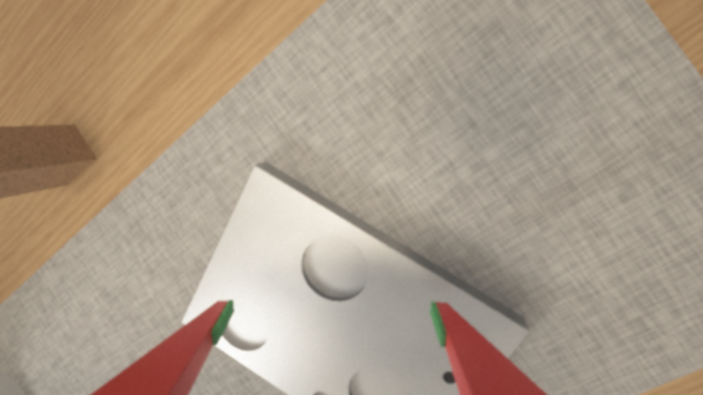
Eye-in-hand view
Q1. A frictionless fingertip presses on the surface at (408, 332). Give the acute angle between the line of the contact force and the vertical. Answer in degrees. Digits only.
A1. 0

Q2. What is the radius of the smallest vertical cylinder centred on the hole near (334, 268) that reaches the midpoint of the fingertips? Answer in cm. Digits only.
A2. 0.8

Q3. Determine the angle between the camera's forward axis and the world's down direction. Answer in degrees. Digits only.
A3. 19

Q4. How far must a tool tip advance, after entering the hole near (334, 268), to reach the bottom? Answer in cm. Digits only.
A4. 0.4

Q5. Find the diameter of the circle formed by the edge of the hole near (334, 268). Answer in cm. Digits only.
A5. 3.5

